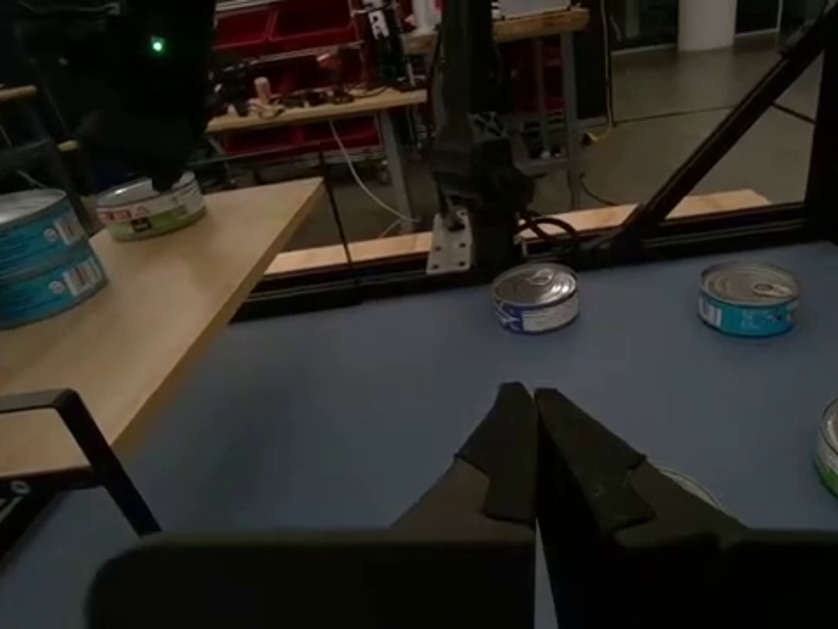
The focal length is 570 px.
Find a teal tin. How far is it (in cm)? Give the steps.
Location: (7, 303)
Edges: (24, 270), (39, 319)
Size in the image = √((39 − 24)² + (319 − 270)²) = 51 px
Actual size ≈ 3.1 cm
Distance = focal length × actual size / size in the image = 570 × 3.1 / 51 = 34.6 cm
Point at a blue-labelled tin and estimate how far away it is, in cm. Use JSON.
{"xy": [749, 290], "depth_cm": 49.2}
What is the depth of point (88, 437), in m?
0.223
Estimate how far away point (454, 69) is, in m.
0.549
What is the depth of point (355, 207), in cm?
339.2
